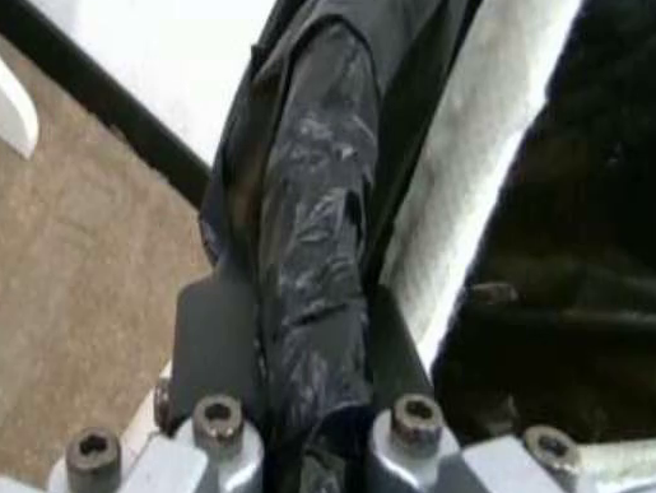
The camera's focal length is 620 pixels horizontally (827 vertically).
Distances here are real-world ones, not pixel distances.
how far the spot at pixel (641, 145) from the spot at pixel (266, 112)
Approximately 0.125 metres.
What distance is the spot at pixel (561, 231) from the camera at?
Approximately 0.216 metres.
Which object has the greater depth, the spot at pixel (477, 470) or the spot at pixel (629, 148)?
The spot at pixel (629, 148).
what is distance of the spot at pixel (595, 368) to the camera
Approximately 0.223 metres.
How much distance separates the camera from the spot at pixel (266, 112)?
Approximately 0.141 metres.
